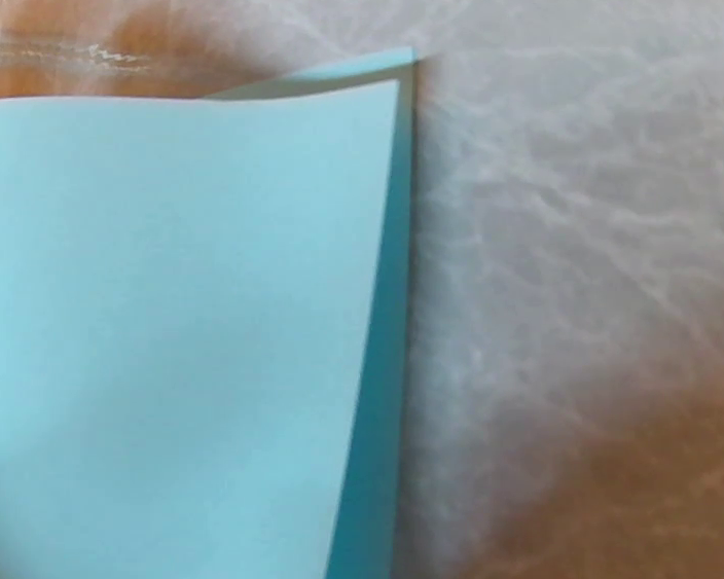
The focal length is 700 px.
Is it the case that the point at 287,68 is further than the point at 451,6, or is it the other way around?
the point at 287,68

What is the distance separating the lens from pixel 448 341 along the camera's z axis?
8.2cm

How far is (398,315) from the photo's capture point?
0.285 feet

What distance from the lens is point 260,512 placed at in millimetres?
90

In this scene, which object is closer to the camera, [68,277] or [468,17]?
[468,17]

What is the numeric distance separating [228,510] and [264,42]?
0.07 metres

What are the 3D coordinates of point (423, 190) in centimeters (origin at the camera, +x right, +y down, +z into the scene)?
(0.8, -1.2, 8.5)

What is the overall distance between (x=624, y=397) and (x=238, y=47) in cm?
8.3

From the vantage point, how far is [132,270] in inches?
3.83

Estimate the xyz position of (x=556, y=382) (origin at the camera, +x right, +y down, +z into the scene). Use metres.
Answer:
(0.021, 0.010, 0.072)

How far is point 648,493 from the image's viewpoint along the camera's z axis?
6.4 cm

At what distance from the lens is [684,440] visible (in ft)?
0.20

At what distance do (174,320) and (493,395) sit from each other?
46 mm

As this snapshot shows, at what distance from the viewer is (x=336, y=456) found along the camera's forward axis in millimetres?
87

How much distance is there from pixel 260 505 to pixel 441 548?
0.083 feet

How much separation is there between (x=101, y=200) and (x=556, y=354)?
6.9 centimetres

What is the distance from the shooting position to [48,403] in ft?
0.33

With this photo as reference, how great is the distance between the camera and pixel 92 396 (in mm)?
97

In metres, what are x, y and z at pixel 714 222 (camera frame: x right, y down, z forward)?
(0.034, -0.007, 0.060)

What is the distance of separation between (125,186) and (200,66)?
0.03 m
